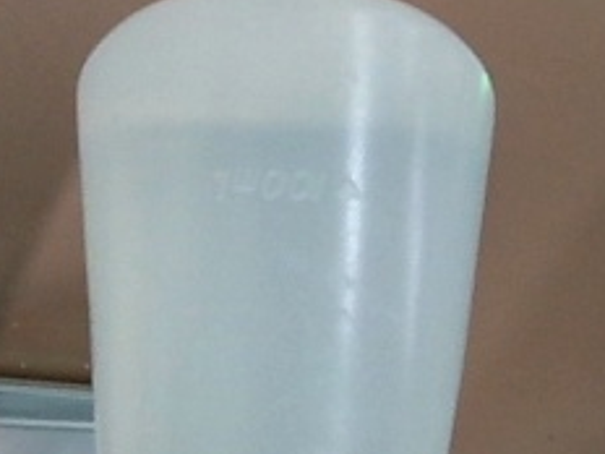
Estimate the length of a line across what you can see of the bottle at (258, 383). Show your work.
Real size ≈ 5.4 cm
Edge pixels: (95, 383), (457, 383)
Size in the image = 457 − 95 = 362 px
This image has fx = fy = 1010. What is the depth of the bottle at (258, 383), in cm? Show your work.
Distance = focal length × real size ÷ size in the image = 1010 × 5.4 ÷ 362 = 15.1 cm
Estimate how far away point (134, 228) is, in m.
0.146
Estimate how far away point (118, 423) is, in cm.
14.4
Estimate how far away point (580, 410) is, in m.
0.664
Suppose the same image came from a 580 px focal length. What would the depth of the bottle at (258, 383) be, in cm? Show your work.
Distance = focal length × real size ÷ size in the image = 580 × 5.4 ÷ 362 = 8.7 cm
